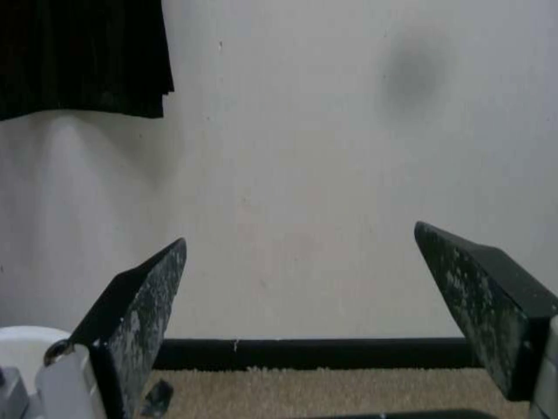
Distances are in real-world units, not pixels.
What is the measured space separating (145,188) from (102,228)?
10.1cm

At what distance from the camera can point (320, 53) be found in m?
0.37

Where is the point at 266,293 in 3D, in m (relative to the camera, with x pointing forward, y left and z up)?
(0.500, 0.020, -0.108)

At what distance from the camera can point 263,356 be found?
542 millimetres

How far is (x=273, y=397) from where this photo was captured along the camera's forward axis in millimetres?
506

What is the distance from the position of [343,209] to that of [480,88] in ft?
0.72

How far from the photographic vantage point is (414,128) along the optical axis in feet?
1.31

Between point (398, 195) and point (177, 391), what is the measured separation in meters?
0.47

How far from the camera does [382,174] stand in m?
0.42

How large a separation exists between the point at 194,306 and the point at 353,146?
1.144 ft

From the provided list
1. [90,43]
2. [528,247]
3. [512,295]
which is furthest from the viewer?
[528,247]

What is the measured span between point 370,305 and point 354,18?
1.135 ft

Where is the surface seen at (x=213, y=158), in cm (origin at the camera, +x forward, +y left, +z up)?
(42.5, 9.7, 5.9)

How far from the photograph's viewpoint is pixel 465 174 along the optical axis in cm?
41.7

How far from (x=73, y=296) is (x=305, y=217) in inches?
17.25

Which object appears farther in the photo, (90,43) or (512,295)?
(90,43)

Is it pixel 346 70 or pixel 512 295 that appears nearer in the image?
pixel 512 295

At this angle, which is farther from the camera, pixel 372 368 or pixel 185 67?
pixel 372 368

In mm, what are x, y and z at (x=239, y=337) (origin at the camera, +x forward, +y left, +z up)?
(538, 72, -180)

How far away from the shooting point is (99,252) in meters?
0.49

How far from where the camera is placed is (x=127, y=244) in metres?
0.48

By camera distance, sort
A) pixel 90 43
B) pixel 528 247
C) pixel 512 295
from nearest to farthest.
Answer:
pixel 512 295, pixel 90 43, pixel 528 247

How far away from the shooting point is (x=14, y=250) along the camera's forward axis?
48.6 centimetres
